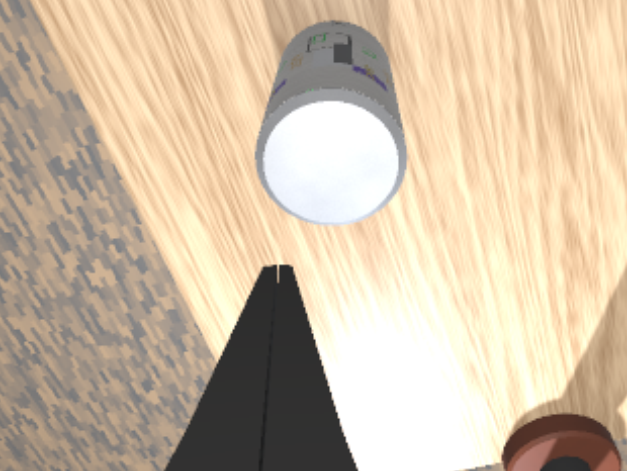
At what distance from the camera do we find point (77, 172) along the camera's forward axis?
1.134 metres

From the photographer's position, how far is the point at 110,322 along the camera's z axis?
1.306 metres

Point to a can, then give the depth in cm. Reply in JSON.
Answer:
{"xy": [332, 128], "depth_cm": 27.2}

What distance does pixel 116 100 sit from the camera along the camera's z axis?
0.400 m

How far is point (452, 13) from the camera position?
36.2 cm

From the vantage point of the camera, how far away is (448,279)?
46.0 cm

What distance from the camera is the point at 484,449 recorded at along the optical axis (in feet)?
1.797

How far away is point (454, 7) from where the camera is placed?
0.360 m
